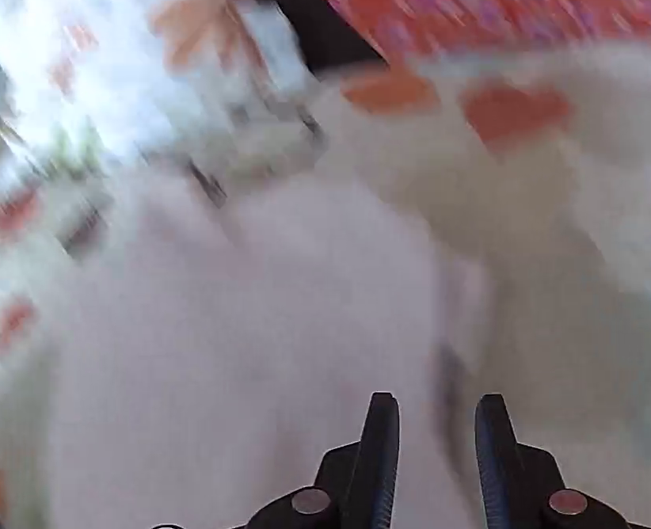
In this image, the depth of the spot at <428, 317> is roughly 0.24 m.
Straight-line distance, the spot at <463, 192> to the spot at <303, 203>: 0.11 m.
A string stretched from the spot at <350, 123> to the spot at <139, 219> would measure 0.20 m.
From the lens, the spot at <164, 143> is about 0.48 m away.
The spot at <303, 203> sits 0.33 m from the camera.
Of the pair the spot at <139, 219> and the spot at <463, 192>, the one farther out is the spot at <139, 219>.
